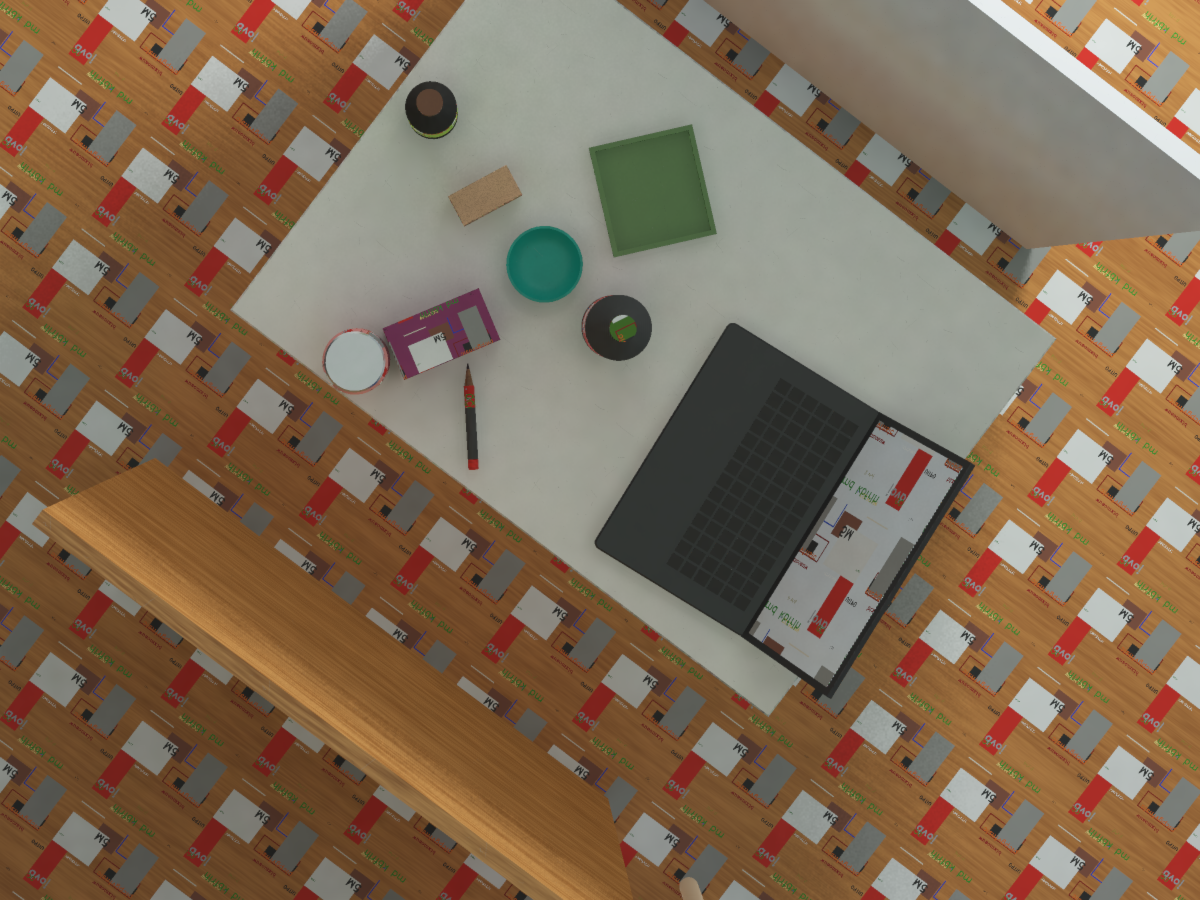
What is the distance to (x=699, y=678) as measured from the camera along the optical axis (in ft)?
15.862

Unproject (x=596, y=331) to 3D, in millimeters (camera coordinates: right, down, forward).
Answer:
(-4, -135, 3727)

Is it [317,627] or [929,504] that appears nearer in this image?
[929,504]

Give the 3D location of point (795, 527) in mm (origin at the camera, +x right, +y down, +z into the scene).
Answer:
(236, 94, 3944)

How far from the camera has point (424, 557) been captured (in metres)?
4.812

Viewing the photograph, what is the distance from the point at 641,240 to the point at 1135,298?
1.167 meters

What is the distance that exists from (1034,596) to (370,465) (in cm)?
100.1

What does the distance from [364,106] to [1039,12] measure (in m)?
1.001

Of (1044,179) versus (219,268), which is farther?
(219,268)

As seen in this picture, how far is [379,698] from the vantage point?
160.70 inches

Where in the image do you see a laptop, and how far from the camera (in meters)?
(783,507), 3.943 meters

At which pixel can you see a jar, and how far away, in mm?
[356,361], 3820 mm

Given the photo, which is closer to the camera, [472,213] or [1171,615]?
[472,213]

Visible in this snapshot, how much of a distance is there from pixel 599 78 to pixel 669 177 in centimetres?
14.5

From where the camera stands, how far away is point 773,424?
393.7cm

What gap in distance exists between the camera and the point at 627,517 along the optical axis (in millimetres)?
3937

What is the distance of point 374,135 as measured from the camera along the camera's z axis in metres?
3.918

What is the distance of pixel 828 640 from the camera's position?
12.559 feet

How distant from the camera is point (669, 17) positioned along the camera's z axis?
4790 mm
